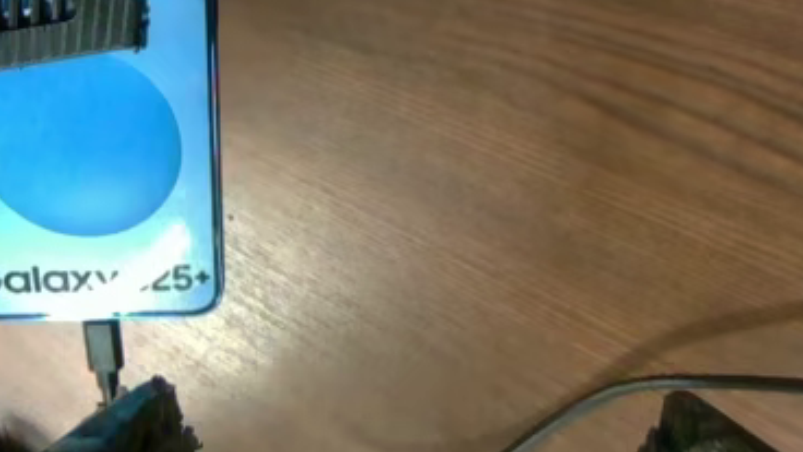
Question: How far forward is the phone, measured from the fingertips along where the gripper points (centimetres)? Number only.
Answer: 10.9

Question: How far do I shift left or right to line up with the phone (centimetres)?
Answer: 9.8 left

